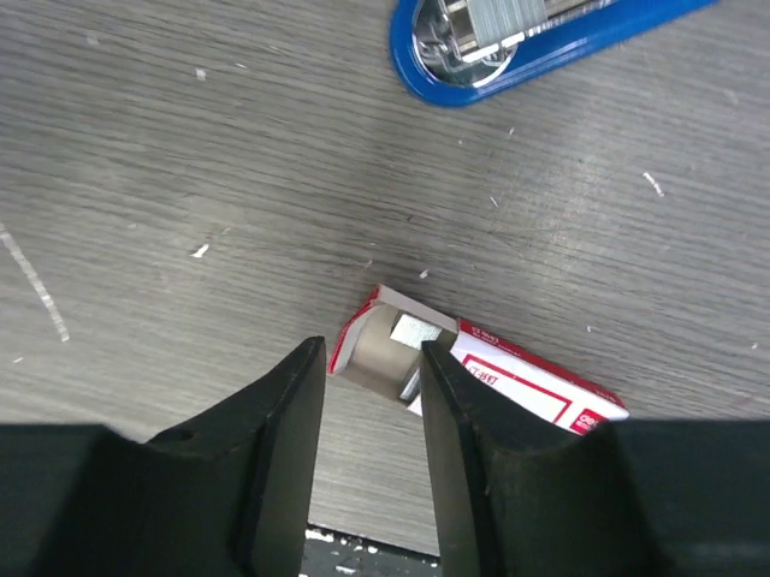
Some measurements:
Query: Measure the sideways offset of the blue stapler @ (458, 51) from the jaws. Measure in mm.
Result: 21 to the right
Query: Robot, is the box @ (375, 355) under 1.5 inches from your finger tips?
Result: Yep.
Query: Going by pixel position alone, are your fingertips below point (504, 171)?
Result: Yep.
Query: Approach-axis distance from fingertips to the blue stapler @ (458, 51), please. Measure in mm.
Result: 30
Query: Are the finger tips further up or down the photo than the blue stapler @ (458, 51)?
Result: Down.
